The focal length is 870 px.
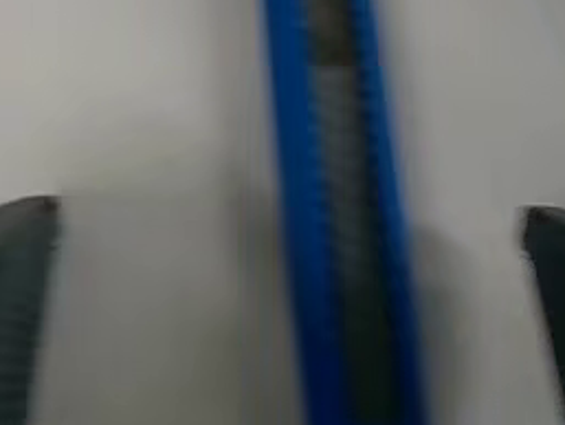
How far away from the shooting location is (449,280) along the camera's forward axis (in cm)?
11.4

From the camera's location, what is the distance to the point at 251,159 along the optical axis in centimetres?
11.7

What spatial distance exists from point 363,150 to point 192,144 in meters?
0.023

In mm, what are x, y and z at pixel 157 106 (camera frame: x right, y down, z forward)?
(-17, -15, 118)

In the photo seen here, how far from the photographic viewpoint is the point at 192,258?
0.368ft

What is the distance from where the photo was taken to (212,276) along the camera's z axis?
11.2 centimetres

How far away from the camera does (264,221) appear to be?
11.4 centimetres

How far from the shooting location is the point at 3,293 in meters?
0.080

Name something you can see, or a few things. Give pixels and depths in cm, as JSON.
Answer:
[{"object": "cutter", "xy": [328, 120], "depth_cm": 11.2}]

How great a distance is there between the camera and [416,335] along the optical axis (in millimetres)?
104

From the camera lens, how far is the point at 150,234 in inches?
4.43

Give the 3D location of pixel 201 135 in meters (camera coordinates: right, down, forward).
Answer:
(-0.011, -0.011, 0.118)
